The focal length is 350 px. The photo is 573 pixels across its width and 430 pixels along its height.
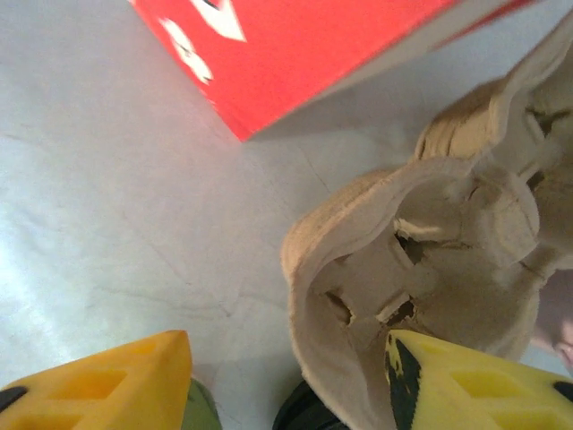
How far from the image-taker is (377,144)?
0.874 feet

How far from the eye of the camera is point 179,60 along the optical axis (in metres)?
0.209

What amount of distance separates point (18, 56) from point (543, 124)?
0.308m

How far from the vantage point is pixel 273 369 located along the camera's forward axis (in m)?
0.260

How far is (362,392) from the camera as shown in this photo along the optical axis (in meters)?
0.137

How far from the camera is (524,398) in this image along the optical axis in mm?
59

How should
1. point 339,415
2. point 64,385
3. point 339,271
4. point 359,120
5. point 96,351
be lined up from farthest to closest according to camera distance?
point 359,120, point 96,351, point 339,271, point 339,415, point 64,385

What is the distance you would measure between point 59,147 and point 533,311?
26.9cm

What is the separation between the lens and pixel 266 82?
12.7 cm

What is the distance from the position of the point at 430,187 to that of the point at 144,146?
172 mm

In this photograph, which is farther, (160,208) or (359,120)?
(359,120)

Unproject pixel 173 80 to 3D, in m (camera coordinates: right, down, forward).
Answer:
(-0.070, -0.088, 0.226)

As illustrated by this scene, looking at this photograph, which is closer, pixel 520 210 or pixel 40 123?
pixel 520 210

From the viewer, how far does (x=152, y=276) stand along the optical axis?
233 mm

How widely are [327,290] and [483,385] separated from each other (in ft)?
0.350

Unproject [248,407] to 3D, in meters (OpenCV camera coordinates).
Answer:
(-0.025, 0.140, 0.258)

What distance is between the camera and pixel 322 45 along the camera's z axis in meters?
0.085

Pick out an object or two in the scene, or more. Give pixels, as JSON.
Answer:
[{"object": "pulp carrier", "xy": [430, 251]}]
